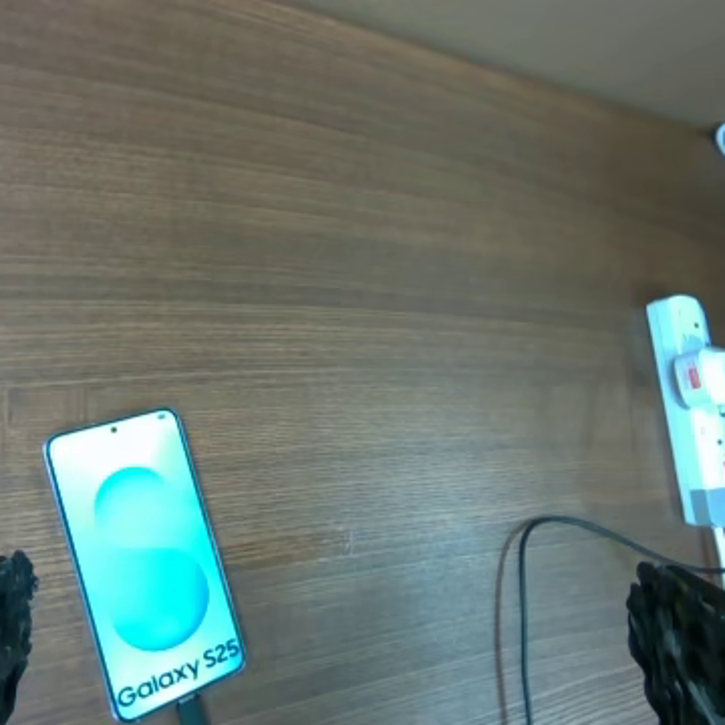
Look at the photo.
- the phone seen at (143, 568) L-R distance from jaws: left by 100 mm
- the phone seen at (143, 568) offset from the fingertips along pointing direction: 180 mm
